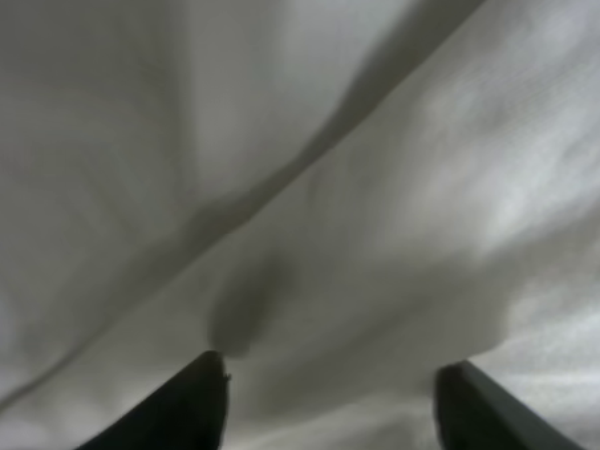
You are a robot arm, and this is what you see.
**Question:** How much should the hand move in the plane at right angles to the fingers to point right at the white fabric at pixel x=515, y=230?
**Answer:** Jog 4 cm to the right and 3 cm up.

